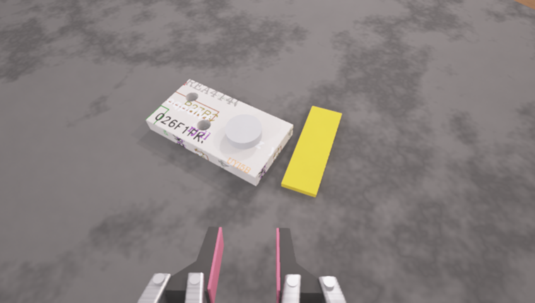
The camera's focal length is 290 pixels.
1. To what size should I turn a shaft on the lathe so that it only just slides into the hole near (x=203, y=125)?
~1.3 centimetres
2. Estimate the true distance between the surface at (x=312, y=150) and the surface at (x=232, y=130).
~7.4 centimetres
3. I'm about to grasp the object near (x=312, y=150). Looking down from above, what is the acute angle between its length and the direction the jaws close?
~70°
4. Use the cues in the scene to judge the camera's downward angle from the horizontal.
~55°
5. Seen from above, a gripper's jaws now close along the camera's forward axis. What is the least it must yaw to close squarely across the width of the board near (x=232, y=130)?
~31°
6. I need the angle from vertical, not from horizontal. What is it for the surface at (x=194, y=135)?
~90°
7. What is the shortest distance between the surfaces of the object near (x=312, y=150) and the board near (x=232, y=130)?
~0.9 centimetres
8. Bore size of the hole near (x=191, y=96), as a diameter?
~1.3 centimetres
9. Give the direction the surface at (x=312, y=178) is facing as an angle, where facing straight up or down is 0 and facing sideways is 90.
~0°
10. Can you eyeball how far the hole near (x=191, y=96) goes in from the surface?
~1.0 centimetres
